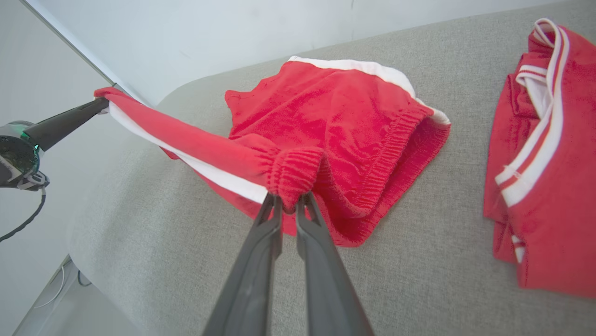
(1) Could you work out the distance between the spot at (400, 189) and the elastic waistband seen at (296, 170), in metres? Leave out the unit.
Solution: 0.105
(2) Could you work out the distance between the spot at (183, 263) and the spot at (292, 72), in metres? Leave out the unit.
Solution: 0.270
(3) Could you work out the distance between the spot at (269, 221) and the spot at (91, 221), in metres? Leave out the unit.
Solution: 0.482
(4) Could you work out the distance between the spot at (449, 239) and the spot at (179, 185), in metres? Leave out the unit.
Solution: 0.299
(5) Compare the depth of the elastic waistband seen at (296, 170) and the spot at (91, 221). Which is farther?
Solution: spot at (91, 221)
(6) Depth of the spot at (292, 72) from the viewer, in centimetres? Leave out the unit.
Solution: 31.4
